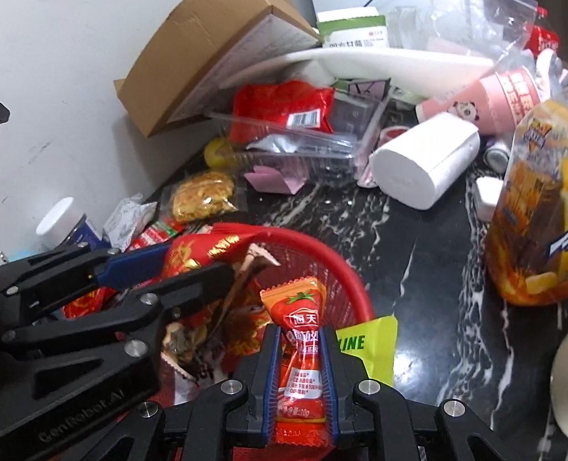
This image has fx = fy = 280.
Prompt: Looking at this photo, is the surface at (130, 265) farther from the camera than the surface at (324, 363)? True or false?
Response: True

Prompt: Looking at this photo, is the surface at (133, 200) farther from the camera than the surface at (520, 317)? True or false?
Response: True

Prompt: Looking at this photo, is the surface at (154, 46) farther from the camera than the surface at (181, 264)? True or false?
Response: True

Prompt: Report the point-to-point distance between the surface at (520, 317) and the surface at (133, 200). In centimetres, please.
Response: 48.9 cm

